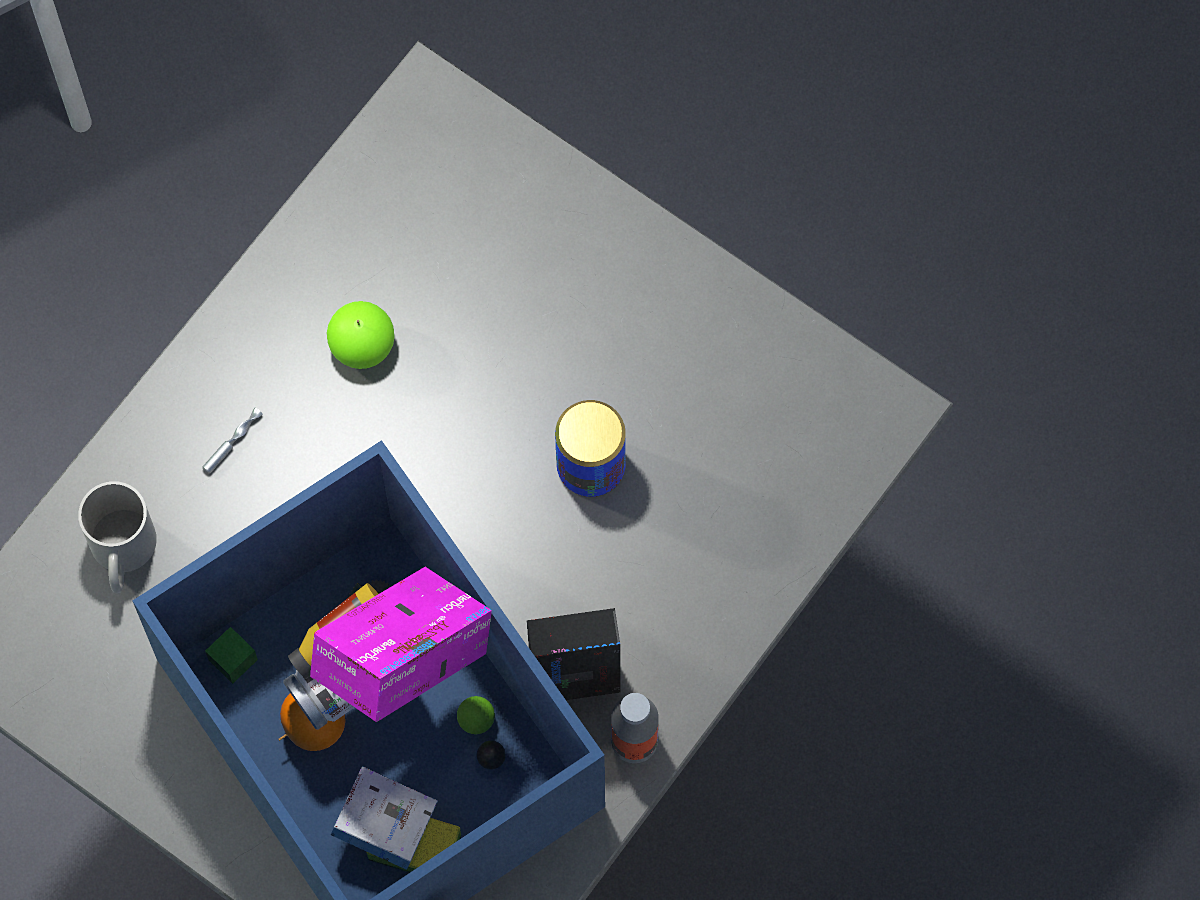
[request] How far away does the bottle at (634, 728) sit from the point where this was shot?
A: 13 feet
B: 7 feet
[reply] A: 13 feet
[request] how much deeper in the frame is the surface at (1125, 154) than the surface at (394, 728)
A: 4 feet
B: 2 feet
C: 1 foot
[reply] A: 4 feet
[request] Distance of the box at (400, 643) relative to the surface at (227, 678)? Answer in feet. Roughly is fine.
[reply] 1 foot
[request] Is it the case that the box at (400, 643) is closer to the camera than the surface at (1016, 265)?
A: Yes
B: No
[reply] A: Yes
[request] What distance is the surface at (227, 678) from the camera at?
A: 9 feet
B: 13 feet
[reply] B: 13 feet
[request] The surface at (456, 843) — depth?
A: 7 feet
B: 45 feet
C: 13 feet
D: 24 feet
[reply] C: 13 feet
